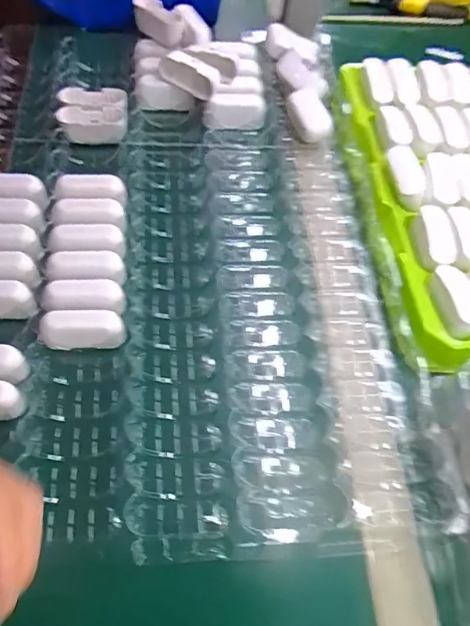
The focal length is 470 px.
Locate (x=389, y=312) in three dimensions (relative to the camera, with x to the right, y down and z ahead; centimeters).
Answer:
(13.0, 0.5, 42.3)

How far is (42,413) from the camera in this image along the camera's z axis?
33.5cm

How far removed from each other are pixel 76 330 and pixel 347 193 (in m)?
0.314

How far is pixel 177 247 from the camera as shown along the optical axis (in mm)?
461

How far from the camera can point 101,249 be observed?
41.2 centimetres

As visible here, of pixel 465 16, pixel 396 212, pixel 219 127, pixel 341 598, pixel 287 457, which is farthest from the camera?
pixel 465 16

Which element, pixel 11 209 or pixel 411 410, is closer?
pixel 411 410

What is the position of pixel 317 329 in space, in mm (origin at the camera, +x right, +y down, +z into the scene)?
(69, 19, 418)

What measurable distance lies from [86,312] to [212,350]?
4.18 inches

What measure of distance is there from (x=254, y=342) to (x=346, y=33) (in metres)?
0.572

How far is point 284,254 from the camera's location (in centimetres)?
46.8

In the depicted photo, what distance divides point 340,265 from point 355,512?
9.17 inches

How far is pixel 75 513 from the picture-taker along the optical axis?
0.970 feet

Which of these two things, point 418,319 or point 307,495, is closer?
point 307,495

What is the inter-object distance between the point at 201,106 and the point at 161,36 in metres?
0.103

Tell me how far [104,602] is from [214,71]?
0.517m

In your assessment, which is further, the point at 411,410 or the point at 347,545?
the point at 411,410

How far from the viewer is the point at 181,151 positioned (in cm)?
53.7

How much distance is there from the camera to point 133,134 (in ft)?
1.714

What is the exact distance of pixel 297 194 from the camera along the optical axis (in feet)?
1.687

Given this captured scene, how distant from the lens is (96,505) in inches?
11.81

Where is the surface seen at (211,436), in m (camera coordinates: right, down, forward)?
(-0.018, 0.097, 0.347)

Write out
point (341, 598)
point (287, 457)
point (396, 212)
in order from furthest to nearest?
point (396, 212)
point (287, 457)
point (341, 598)
